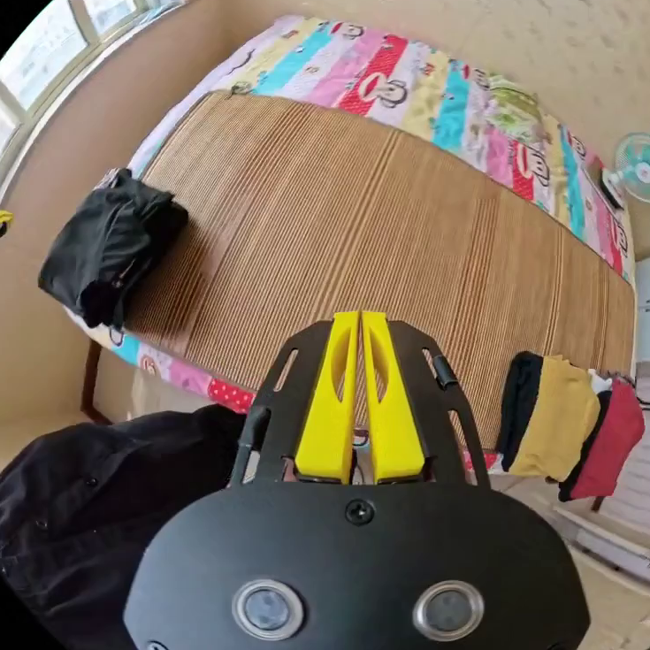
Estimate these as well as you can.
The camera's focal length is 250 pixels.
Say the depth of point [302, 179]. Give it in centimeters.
Its depth is about 58.5 cm.
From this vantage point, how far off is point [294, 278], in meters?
Roughly 0.569 m.
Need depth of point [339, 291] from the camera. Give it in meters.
The camera is 0.566 m from point [339, 291].
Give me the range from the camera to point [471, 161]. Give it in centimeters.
Roughly 60.6 cm from the viewpoint.
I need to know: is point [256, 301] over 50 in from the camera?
No.
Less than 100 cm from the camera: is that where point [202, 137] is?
Yes.
